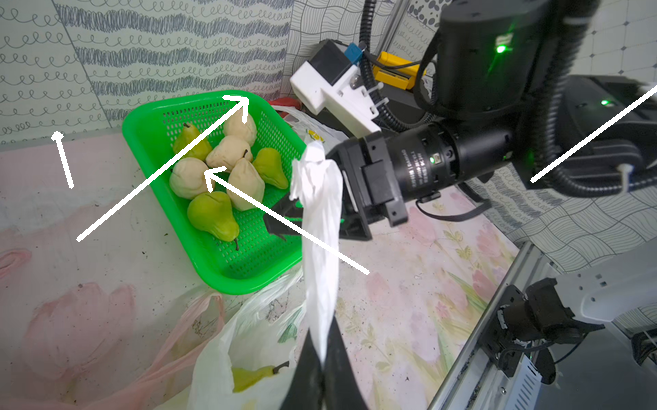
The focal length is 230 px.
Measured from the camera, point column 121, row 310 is 318 millimetres away.
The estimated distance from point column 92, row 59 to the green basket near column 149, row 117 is 131 millimetres.
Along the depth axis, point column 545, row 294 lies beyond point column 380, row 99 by 199 millimetres.
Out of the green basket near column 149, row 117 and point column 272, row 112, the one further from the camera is point column 272, row 112.
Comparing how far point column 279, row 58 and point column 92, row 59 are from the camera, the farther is point column 279, row 58.
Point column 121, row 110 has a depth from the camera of 483 millimetres.
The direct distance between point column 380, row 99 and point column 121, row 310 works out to 414 millimetres.
